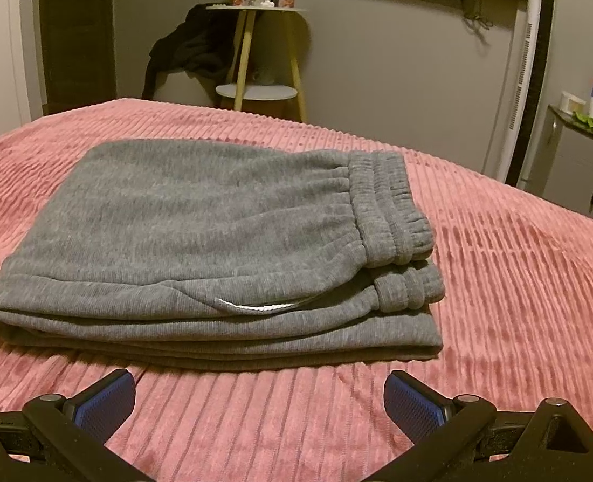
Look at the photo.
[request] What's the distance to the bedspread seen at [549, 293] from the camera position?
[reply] about 33.9 centimetres
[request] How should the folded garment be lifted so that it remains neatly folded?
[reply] It should be gripped through all of its layers together, or supported from beneath, and raised slowly.
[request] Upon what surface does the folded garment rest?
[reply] A pink, ribbed bedspread.
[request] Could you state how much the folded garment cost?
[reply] The price cannot be determined from the photo.
